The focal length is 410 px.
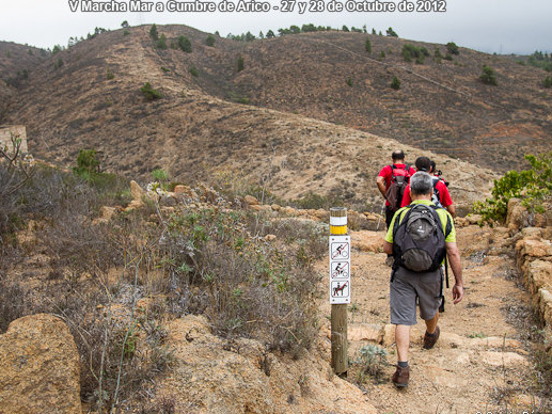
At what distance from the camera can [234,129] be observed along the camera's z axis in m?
24.1

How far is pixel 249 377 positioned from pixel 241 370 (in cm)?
6

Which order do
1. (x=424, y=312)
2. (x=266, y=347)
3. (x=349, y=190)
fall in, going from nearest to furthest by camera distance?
(x=266, y=347) < (x=424, y=312) < (x=349, y=190)

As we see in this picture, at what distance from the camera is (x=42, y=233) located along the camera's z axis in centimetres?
441

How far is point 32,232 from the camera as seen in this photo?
468 centimetres

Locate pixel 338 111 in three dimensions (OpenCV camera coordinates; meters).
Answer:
(5.01, -7.65, 33.37)

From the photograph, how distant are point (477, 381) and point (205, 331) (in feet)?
7.00

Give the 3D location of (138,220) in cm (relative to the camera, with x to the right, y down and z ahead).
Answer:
(-167, 16, 494)

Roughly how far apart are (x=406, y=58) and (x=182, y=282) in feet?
135

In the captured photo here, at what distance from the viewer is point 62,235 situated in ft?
13.5

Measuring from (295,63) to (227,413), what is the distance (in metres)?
40.8

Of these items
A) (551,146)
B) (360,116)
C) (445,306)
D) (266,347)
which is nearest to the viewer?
(266,347)

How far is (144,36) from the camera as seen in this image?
4455 cm

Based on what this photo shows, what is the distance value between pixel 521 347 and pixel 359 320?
60.7 inches

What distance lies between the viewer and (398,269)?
10.9 feet

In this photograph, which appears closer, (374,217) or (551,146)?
(374,217)

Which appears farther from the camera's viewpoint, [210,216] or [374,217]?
[374,217]

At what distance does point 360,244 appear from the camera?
734 centimetres

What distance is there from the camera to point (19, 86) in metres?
41.4

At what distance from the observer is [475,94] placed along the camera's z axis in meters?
35.0

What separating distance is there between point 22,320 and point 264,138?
69.2 feet

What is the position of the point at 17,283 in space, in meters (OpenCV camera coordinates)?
(-2.01, 0.59, 3.15)
